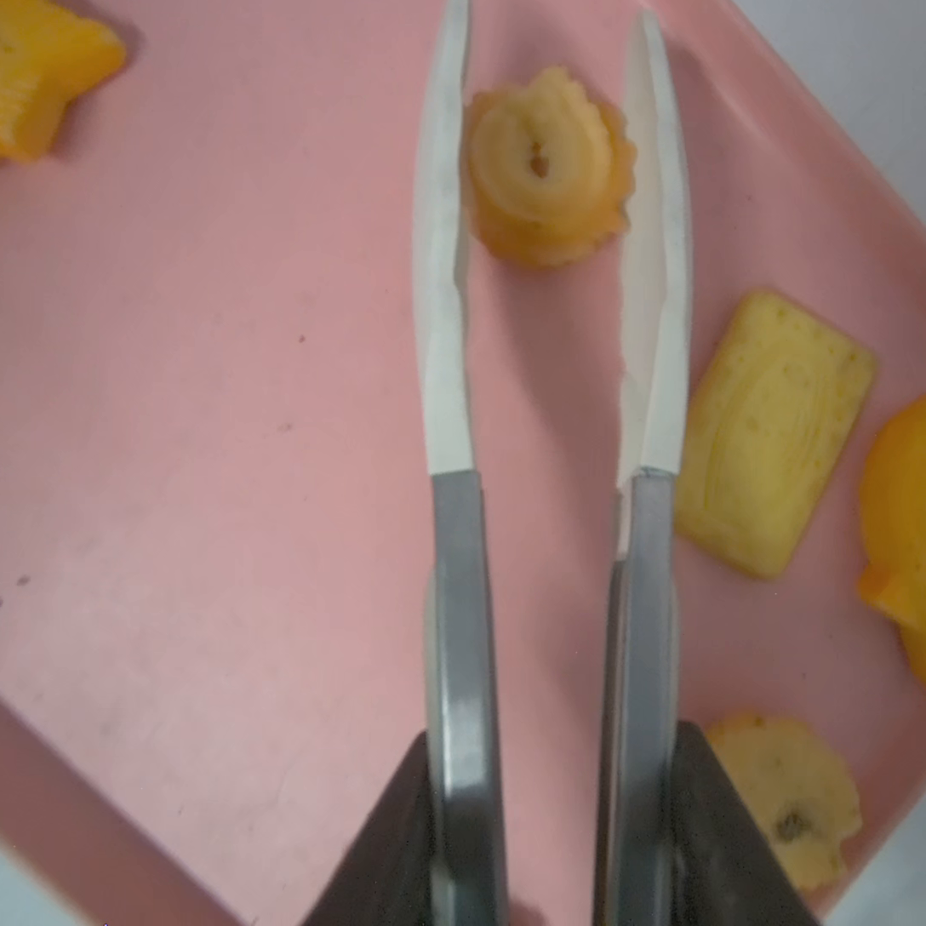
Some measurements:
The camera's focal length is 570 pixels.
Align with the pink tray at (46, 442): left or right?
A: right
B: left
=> B
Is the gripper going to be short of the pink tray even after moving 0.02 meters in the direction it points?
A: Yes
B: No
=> A
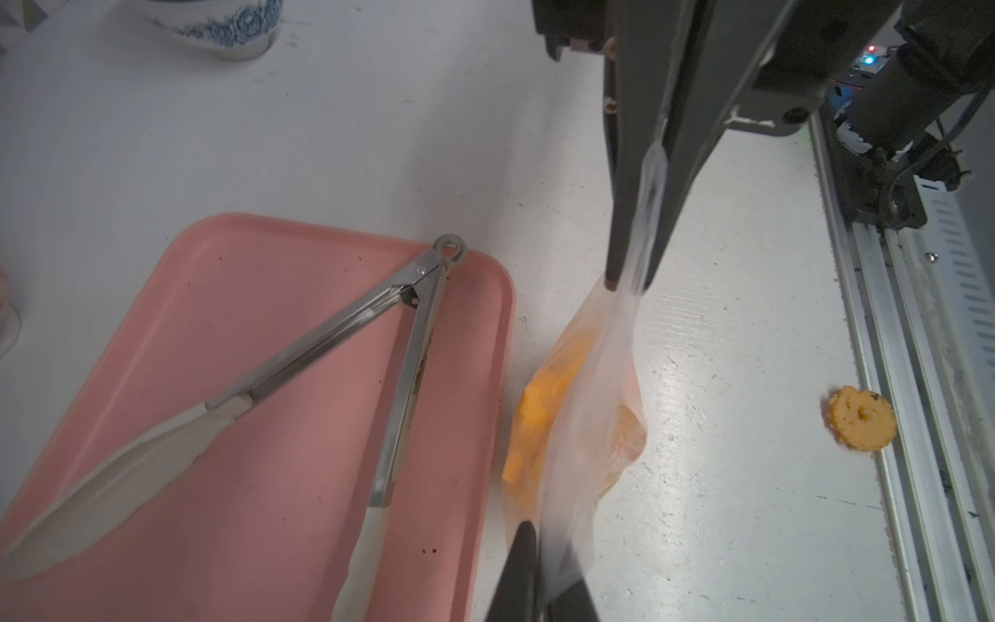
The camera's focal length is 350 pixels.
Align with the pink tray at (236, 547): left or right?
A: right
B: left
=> B
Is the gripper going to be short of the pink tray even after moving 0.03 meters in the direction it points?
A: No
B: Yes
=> B
